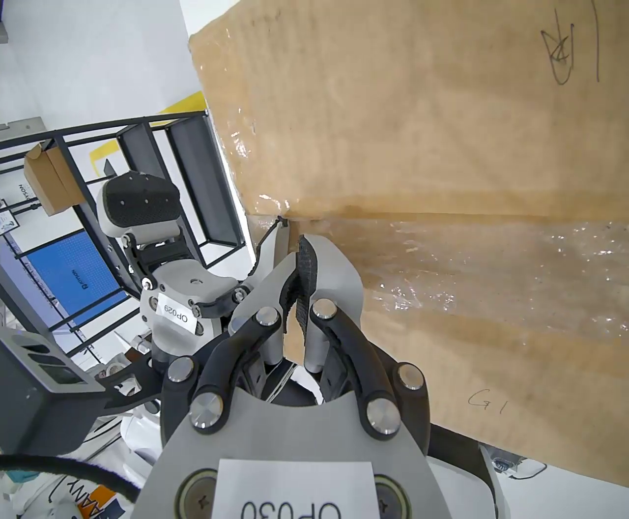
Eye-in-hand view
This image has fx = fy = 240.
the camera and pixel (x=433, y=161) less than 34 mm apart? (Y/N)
N
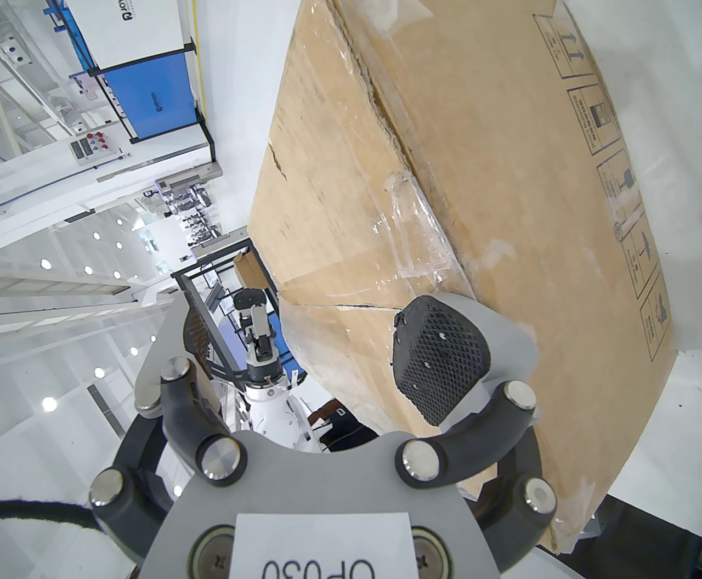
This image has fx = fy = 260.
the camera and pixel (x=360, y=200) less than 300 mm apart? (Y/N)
Y
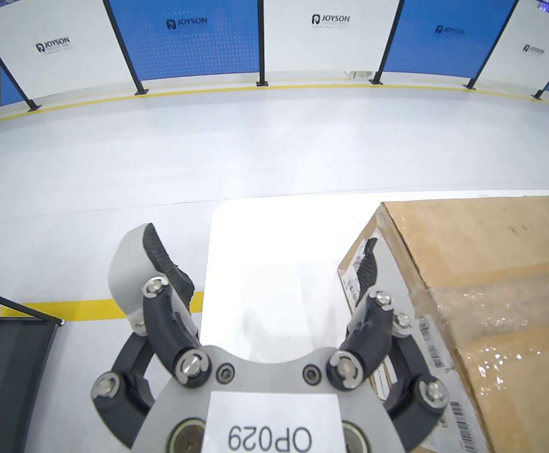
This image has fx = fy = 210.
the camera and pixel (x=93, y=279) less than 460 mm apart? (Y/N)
N
